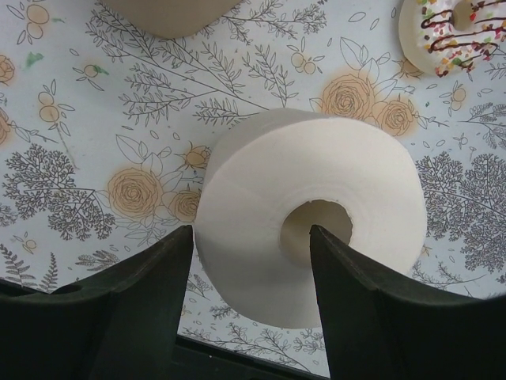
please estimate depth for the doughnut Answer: 0.190 m.
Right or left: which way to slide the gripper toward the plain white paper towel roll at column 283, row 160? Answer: Right.
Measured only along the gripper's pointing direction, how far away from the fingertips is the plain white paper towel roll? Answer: 0.015 m.
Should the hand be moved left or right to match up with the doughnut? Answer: Right.
